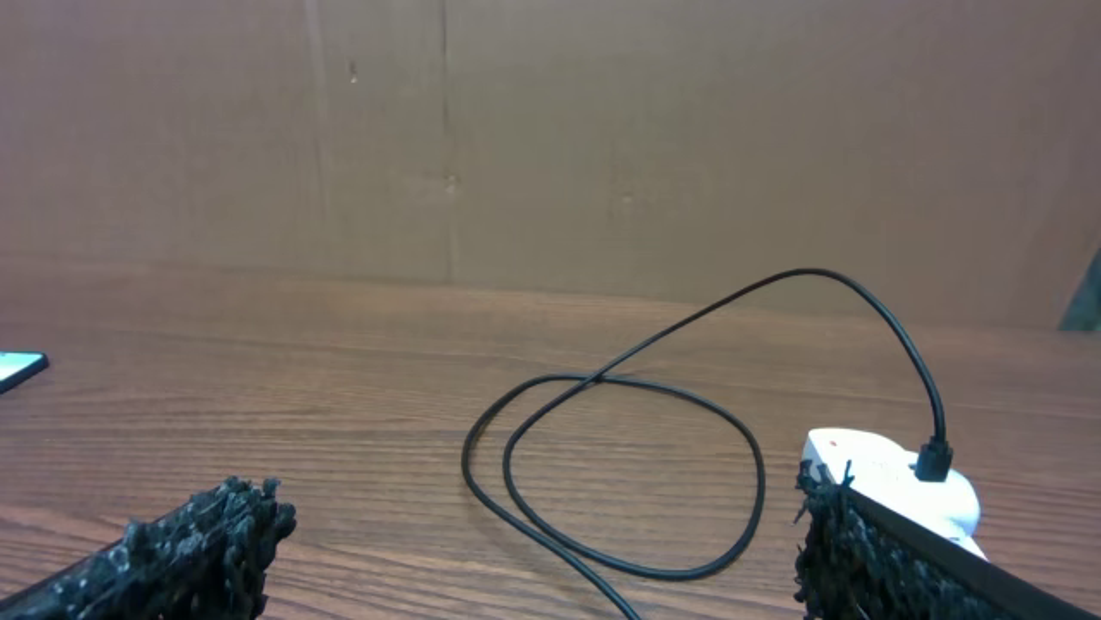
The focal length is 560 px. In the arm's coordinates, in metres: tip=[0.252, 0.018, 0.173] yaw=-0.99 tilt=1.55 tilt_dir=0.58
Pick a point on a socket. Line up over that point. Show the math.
Socket: pixel (895, 474)
Going straight down, the gripper lands: below the picture
Gap right in the picture ≈ 0.186 m
Gap up in the picture ≈ 0.156 m
Picture right, in the arm's axes = (cos(yaw), sin(yaw)) = (cos(-0.99), sin(-0.99)) = (0.549, -0.836)
Picture up, in the arm's axes = (-sin(yaw), cos(yaw)) = (0.836, 0.549)
Move = gap right × picture right + gap up × picture up = 0.186 × (0.549, -0.836) + 0.156 × (0.836, 0.549) = (0.233, -0.070) m
Target = tip + move = (0.252, 0.018) + (0.233, -0.070) = (0.485, -0.052) m
Distance to move = √(0.233² + (-0.070)²) = 0.243 m
Lined up already (within 0.02 m)? 0.243 ≥ 0.02, so no
